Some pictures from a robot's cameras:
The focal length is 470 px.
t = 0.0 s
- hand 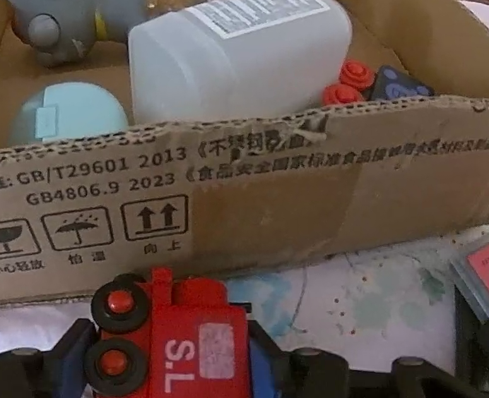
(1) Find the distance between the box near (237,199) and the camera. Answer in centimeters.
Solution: 14.3
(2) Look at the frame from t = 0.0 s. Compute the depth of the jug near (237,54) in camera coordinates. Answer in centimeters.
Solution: 15.1
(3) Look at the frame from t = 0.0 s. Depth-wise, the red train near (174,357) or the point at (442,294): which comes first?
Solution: red train near (174,357)
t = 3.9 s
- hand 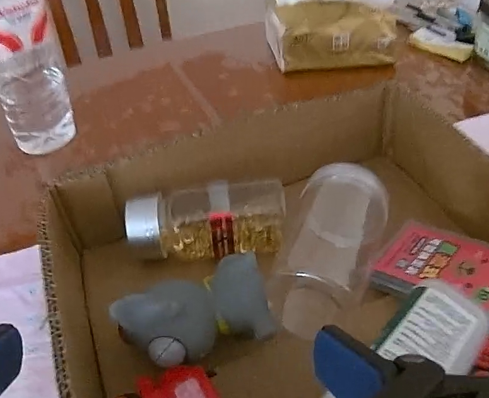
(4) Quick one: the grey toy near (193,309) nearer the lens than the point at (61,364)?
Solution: No
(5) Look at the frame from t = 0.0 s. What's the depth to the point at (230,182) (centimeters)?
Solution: 13.6
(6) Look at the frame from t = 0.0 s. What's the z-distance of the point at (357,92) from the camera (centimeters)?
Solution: 19.7
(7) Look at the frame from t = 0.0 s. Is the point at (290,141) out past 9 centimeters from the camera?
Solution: Yes
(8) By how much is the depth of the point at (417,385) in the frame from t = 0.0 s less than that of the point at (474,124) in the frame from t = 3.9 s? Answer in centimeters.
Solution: 31.5
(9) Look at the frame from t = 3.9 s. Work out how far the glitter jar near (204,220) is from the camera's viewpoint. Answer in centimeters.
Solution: 25.7
